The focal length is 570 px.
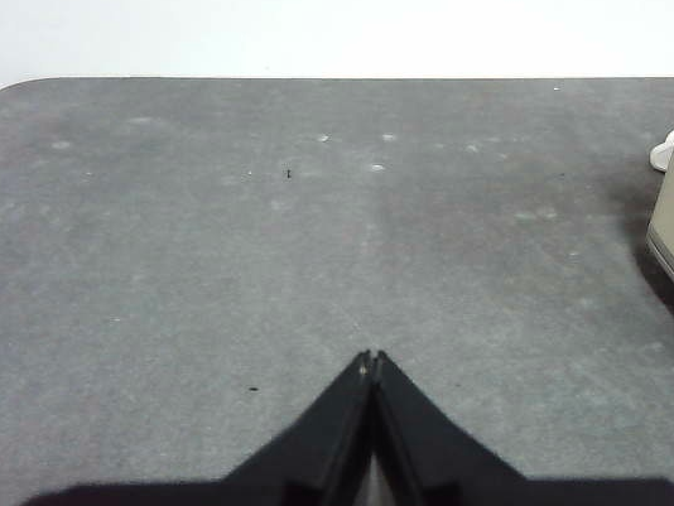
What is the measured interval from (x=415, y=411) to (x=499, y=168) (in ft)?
1.426

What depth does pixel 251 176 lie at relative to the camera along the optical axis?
49.3cm

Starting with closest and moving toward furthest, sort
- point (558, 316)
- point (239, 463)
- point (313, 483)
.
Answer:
point (313, 483) < point (239, 463) < point (558, 316)

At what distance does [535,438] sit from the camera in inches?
10.11

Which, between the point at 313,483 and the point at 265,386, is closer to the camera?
the point at 313,483

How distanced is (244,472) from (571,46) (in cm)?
75.1

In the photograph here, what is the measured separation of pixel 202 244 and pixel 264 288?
7.0cm

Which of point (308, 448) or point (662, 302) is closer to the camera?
point (308, 448)

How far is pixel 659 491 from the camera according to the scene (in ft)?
0.176

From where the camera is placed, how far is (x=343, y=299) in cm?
34.5

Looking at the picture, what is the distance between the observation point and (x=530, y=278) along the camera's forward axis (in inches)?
14.18

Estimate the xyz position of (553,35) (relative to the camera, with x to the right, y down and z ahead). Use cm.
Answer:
(26.7, -26.9, 69.8)

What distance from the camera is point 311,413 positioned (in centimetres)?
10.0

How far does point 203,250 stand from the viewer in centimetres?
39.4

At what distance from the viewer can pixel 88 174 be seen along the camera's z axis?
0.495 metres

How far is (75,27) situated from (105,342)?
526mm

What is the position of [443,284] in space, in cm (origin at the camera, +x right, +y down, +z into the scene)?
(6.7, 2.0, 35.7)

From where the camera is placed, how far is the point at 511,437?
0.258 metres

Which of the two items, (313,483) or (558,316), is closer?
(313,483)

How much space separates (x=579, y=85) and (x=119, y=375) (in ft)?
2.070

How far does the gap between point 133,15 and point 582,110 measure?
527 millimetres

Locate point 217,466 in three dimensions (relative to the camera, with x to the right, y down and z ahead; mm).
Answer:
(-51, 92, 251)

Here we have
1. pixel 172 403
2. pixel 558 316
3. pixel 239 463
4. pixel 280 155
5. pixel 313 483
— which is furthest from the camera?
pixel 280 155
